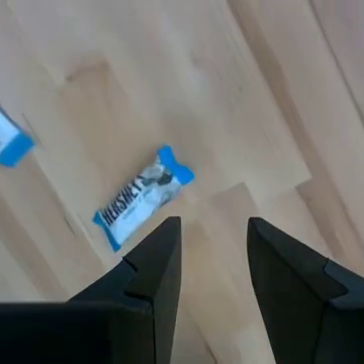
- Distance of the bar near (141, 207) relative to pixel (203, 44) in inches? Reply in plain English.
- Approximately 4.8 inches.
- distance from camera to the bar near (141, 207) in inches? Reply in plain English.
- It's roughly 9.5 inches from the lens.
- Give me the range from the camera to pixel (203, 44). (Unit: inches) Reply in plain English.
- 8.6 inches, roughly.
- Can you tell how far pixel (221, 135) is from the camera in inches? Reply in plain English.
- Depth: 9.2 inches.
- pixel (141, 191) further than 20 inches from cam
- No.
